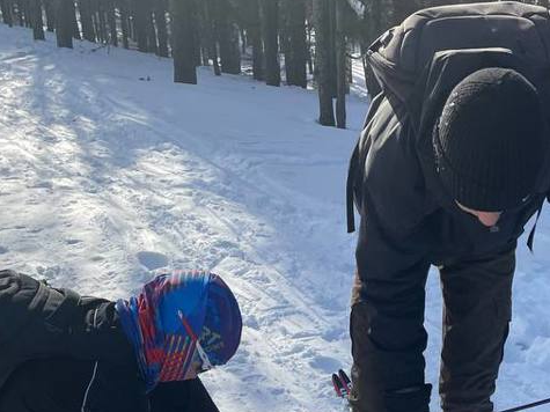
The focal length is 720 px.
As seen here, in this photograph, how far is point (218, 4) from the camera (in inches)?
965

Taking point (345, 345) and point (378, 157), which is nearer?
point (378, 157)

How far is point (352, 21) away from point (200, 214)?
1468cm

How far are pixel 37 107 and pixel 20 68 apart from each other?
486cm

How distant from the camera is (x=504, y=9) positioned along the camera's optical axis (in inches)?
91.5

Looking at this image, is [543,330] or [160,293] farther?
[543,330]

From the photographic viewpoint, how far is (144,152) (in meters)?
8.56

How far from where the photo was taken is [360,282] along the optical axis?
239 cm

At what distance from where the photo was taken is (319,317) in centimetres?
461

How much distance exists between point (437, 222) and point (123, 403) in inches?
45.6

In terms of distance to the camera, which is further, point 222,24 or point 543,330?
point 222,24

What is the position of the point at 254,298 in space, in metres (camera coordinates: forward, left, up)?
(4.88, 0.13, -0.62)

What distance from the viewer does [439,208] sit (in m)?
2.25

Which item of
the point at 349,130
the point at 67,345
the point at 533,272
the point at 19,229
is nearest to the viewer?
the point at 67,345

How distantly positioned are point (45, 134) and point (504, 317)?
7.74m

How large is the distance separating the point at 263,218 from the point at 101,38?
30891 mm

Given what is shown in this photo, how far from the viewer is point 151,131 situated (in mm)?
9593

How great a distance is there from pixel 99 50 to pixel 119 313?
20.0 m

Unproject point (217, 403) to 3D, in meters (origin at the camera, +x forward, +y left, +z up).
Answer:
(3.77, 0.29, -1.01)

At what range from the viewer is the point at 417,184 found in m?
2.12

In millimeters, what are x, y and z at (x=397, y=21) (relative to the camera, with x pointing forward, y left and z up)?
(18308, -3184, 4794)

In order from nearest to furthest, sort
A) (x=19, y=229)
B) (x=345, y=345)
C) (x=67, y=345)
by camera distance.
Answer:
(x=67, y=345) → (x=345, y=345) → (x=19, y=229)

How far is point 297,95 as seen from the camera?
18.0m
